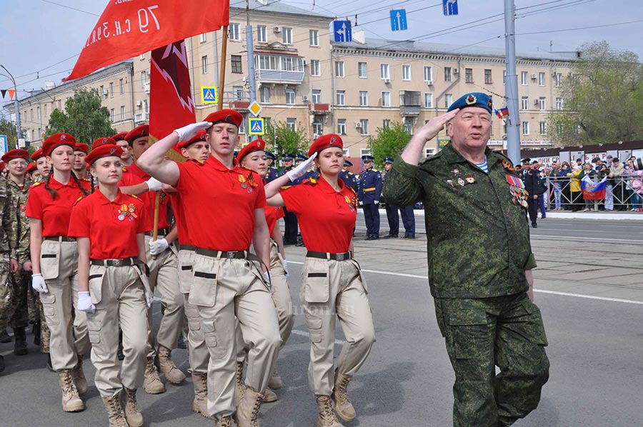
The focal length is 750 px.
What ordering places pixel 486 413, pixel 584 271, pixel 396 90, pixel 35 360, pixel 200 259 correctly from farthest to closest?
pixel 396 90, pixel 584 271, pixel 35 360, pixel 200 259, pixel 486 413

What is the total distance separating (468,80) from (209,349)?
77.4 meters

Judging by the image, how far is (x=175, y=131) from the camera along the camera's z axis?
15.6 feet

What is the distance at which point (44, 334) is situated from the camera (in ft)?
25.3

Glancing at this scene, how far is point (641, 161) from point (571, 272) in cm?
1544

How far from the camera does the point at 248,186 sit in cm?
513

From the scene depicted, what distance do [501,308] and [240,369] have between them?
2519mm

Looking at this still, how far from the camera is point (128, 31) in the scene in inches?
253

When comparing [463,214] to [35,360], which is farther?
[35,360]

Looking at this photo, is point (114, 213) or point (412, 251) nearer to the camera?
point (114, 213)

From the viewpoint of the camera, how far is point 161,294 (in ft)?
22.4

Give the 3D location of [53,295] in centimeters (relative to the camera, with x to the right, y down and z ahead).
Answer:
(-230, 71, 639)

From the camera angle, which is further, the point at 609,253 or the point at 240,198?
the point at 609,253

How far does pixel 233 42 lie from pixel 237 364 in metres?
61.7

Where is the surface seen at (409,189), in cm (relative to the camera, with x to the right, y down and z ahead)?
(48, -13, 408)

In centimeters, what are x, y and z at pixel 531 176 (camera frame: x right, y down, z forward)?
(641, -114, 2273)

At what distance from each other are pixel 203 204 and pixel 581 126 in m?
60.5

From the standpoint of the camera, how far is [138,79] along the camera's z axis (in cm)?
7225

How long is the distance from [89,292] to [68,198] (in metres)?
1.43

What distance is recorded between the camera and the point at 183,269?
573 centimetres

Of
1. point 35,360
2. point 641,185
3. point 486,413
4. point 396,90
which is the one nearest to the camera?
point 486,413

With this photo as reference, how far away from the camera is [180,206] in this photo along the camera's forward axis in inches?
203

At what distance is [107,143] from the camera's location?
6.33 m
